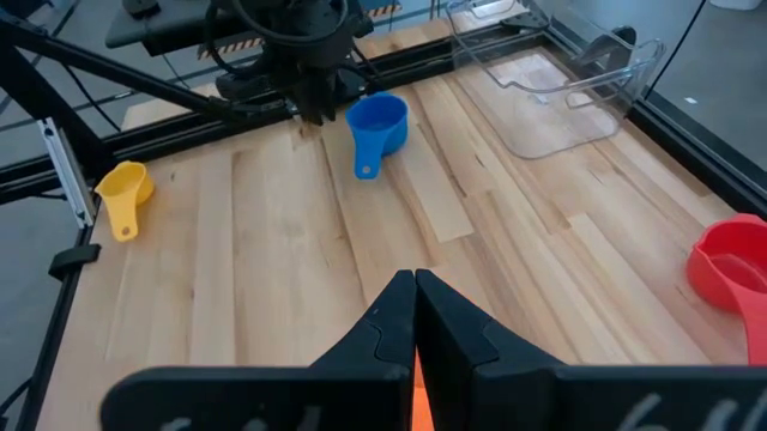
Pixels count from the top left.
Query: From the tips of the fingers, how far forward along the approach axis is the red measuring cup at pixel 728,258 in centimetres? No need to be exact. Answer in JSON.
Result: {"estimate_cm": 23}
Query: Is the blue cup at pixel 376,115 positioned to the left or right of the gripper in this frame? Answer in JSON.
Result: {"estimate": "left"}
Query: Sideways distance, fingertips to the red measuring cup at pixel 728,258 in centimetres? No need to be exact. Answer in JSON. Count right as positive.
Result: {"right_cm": 31}
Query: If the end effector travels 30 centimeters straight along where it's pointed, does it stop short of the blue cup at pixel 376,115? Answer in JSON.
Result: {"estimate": true}
